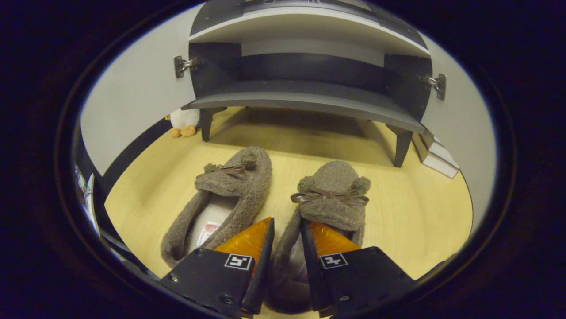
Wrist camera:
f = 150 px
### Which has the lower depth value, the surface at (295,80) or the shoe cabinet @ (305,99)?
the shoe cabinet @ (305,99)

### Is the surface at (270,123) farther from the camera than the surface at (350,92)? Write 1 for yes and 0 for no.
1

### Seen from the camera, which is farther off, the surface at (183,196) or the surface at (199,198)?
the surface at (183,196)

